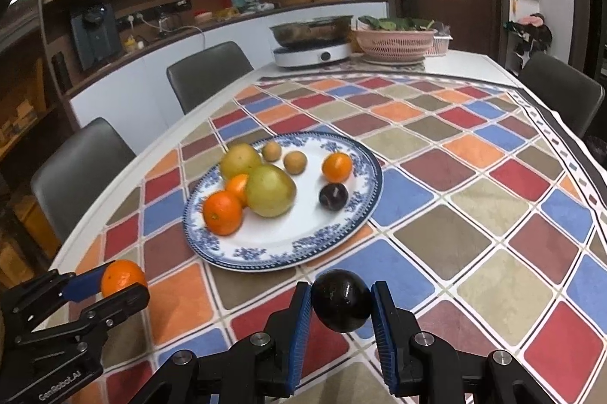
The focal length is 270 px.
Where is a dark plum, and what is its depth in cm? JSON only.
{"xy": [342, 305], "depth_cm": 10.6}
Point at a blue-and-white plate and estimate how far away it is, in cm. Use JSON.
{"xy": [268, 259], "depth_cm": 20.4}
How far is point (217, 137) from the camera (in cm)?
41.3
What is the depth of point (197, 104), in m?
0.733
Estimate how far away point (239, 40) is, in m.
1.307
